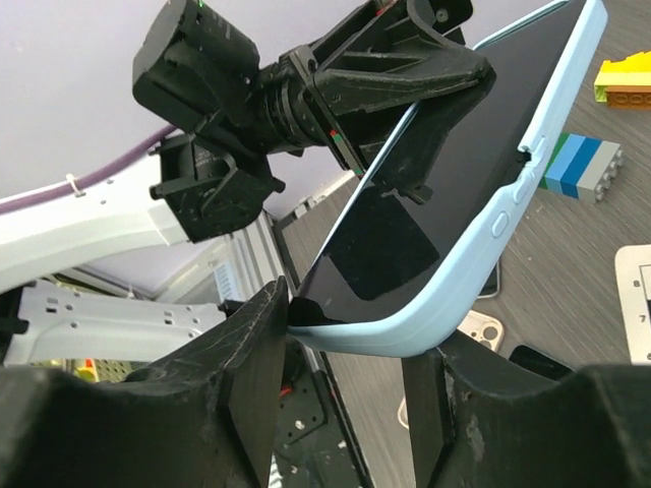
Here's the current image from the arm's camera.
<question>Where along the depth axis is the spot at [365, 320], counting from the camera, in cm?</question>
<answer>~11.3 centimeters.</answer>
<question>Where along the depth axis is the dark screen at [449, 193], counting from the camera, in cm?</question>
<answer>~12.9 centimeters.</answer>
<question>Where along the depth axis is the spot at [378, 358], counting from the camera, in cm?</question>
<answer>~55.4 centimeters.</answer>
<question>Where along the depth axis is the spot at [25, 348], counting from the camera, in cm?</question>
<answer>~38.1 centimeters.</answer>
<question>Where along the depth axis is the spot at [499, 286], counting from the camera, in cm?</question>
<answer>~50.3 centimeters.</answer>
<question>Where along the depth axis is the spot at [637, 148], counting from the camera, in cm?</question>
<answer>~48.5 centimeters.</answer>
